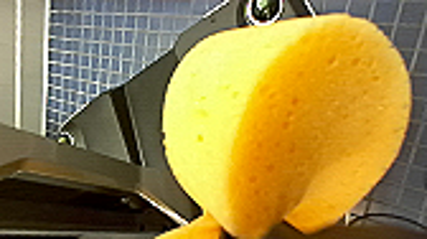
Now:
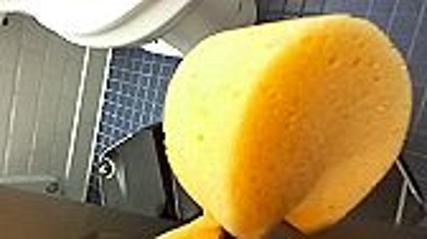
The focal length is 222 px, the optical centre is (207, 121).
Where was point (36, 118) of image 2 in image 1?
out of view
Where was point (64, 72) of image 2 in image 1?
[4, 41]
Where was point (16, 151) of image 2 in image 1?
out of view
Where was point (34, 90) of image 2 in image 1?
out of view
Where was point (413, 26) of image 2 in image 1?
out of view
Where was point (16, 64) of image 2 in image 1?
out of view
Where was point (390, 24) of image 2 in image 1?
out of view
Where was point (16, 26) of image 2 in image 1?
out of view
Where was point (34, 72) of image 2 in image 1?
out of view
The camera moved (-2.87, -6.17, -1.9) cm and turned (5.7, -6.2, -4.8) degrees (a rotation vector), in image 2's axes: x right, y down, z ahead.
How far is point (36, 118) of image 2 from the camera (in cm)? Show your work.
In image 1: out of view, so can't triangulate
Estimated depth ≈ 90.1 cm
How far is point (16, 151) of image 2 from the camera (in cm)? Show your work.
In image 1: out of view, so can't triangulate
Estimated depth ≈ 86.6 cm
